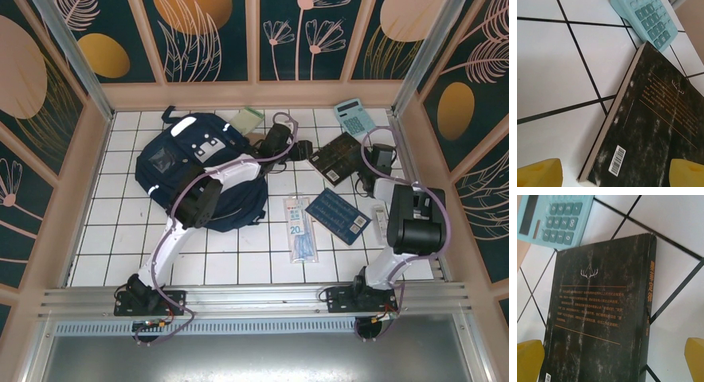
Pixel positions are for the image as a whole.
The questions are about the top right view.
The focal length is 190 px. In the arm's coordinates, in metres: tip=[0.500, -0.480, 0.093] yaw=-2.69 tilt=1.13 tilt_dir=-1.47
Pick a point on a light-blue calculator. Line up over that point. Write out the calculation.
Light-blue calculator: at (645, 10)
Spot straight below the gripper: (557, 184)
Offset right in the image ≈ 0.088 m
Offset up in the image ≈ 0.253 m
Image right, in the arm's axes = (cos(yaw), sin(yaw)) = (cos(-2.69), sin(-2.69)) = (-0.900, -0.436)
Image up, in the arm's axes = (-sin(yaw), cos(yaw)) = (0.436, -0.900)
Move = offset right × image right + offset up × image up = 0.088 × (-0.900, -0.436) + 0.253 × (0.436, -0.900) = (0.031, -0.266) m
Goal = tip + move = (0.500, -0.480) + (0.031, -0.266) = (0.531, -0.746) m
Distance to move = √(0.031² + (-0.266)²) = 0.268 m
Lined up before the move (within 0.02 m)? 0.268 ≥ 0.02, so no
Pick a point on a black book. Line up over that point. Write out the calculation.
Black book: at (657, 136)
Spot straight below the gripper: (557, 184)
Offset right in the image ≈ 0.098 m
Offset up in the image ≈ 0.055 m
Image right, in the arm's axes = (cos(yaw), sin(yaw)) = (cos(-2.69), sin(-2.69)) = (-0.900, -0.436)
Image up, in the arm's axes = (-sin(yaw), cos(yaw)) = (0.436, -0.900)
Move = offset right × image right + offset up × image up = 0.098 × (-0.900, -0.436) + 0.055 × (0.436, -0.900) = (-0.064, -0.092) m
Goal = tip + move = (0.500, -0.480) + (-0.064, -0.092) = (0.436, -0.572) m
Distance to move = √((-0.064)² + (-0.092)²) = 0.112 m
Lined up before the move (within 0.02 m)? 0.112 ≥ 0.02, so no
